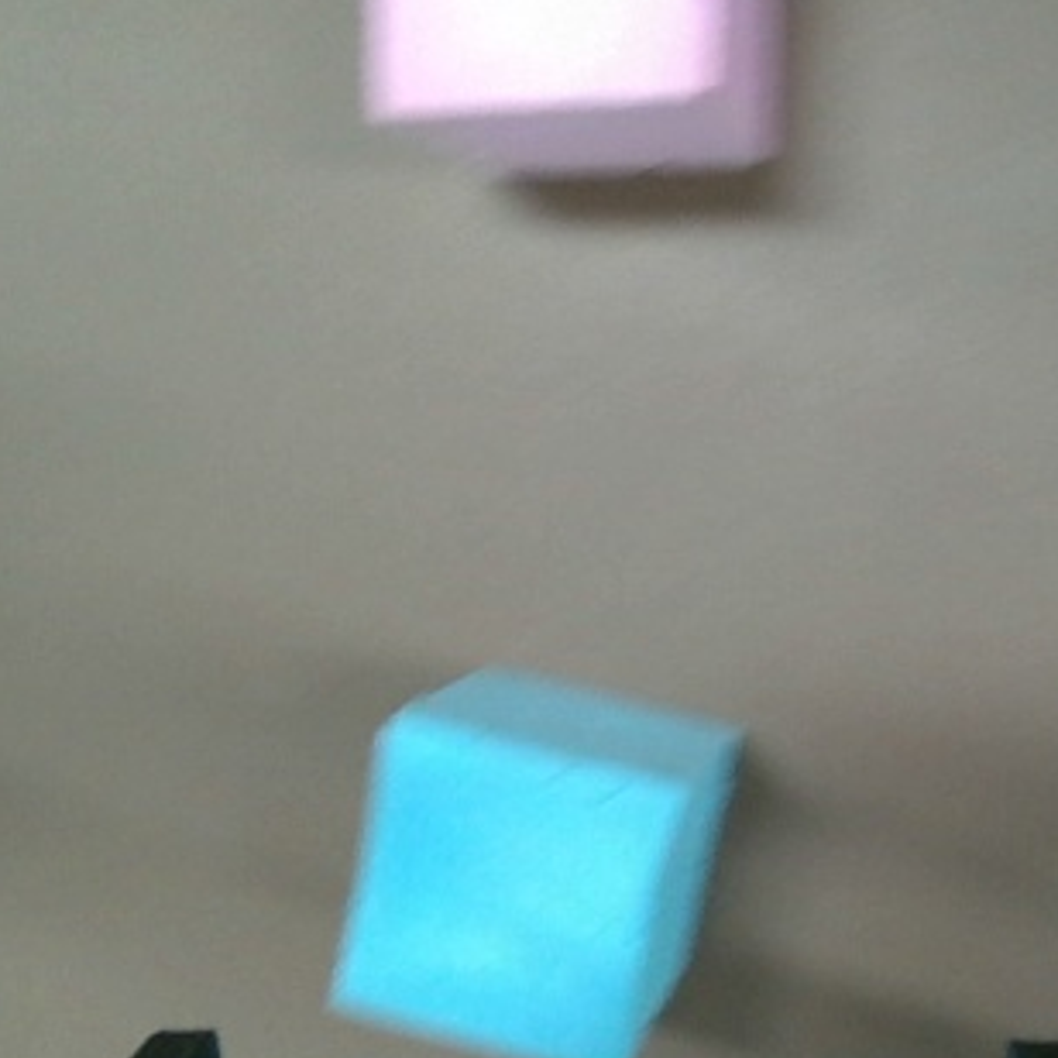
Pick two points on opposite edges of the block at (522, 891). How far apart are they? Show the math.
Actual size ≈ 8.1 cm
Edge pixels: (483, 1048), (573, 688)
Size in the image = √((573 − 483)² + (1048 − 688)²) = 371 px
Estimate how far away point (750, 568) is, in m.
0.306
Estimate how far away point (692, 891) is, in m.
0.297
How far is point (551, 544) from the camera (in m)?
0.315
